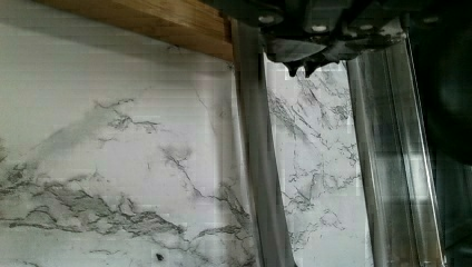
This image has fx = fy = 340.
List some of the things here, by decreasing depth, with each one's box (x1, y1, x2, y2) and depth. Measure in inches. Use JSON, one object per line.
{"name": "metal rail", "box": [348, 42, 445, 267], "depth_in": 12.1}
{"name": "wooden plank", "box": [36, 0, 233, 61], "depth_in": 7.1}
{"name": "metal rail", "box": [232, 20, 296, 267], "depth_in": 6.6}

